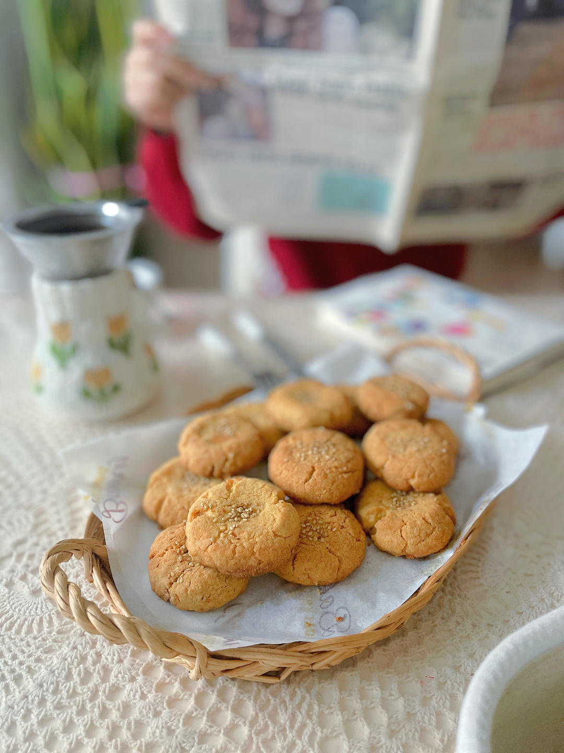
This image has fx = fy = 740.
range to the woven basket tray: 14.2 inches
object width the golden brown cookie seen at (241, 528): 2.3 inches
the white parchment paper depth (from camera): 15.3 inches
